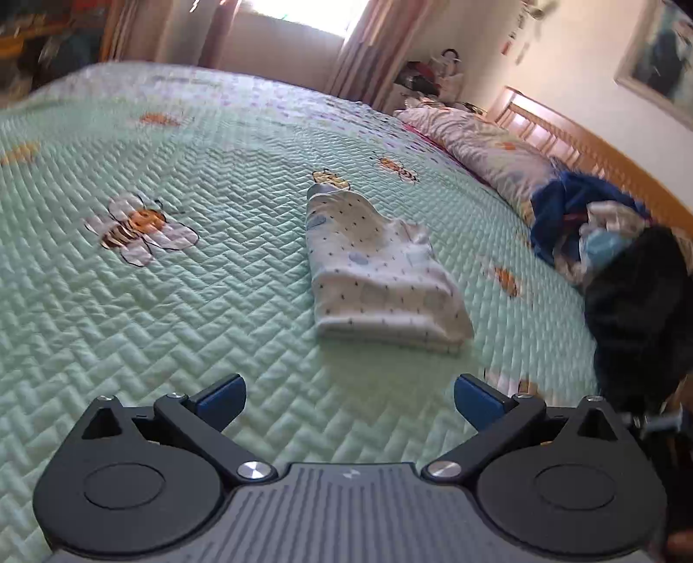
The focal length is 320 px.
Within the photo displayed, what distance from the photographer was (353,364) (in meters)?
0.28

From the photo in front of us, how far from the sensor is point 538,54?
1.38 metres

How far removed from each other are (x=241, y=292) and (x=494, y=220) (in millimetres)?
748

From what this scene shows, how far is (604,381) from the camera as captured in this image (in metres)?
0.44

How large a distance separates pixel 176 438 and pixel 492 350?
1.241 feet

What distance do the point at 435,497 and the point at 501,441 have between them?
0.03 meters

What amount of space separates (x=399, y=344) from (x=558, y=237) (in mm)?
785

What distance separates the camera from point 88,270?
0.23 meters

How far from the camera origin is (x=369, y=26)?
68.88 inches

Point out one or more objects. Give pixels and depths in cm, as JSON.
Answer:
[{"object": "green bee-patterned quilt", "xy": [173, 303], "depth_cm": 24.6}]

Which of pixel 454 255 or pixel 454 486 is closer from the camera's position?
pixel 454 486

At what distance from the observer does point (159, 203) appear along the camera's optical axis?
334 mm

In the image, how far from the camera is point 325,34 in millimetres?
1773

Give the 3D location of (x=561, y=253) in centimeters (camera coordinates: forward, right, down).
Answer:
(80.1, 61.9, -13.3)

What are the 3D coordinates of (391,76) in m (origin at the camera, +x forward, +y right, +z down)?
(1.994, 0.303, -1.660)

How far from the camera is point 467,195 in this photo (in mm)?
871

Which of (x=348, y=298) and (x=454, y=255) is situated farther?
(x=454, y=255)

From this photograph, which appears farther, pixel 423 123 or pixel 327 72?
pixel 327 72
